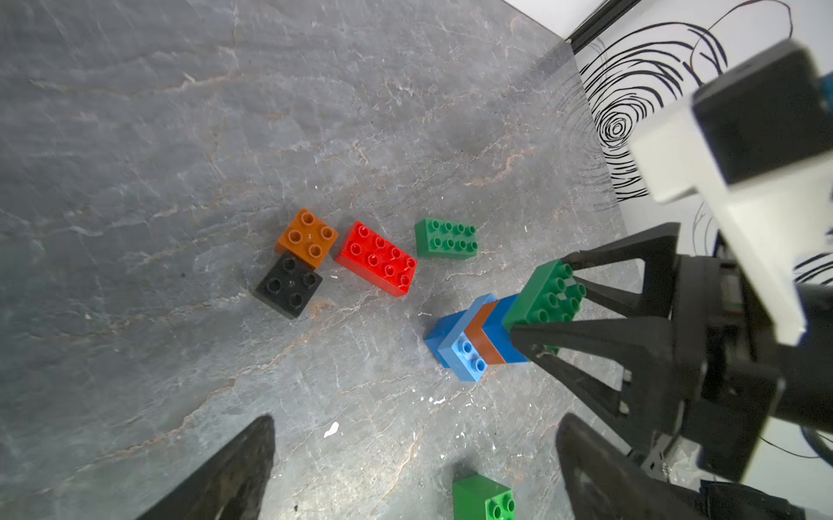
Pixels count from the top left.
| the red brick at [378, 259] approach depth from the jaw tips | 5.8 inches |
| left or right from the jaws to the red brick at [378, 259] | Left |
